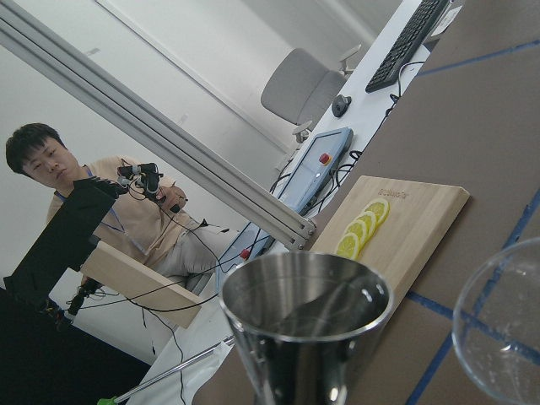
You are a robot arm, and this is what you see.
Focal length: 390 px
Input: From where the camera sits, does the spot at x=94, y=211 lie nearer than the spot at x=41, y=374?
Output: Yes.
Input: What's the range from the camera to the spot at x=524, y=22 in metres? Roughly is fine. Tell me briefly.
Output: Roughly 0.6 m from the viewpoint.
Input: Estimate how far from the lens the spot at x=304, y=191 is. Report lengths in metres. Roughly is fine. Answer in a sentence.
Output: The depth is 1.1 m.
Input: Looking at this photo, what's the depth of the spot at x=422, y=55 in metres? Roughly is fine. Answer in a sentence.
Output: That's 1.1 m.
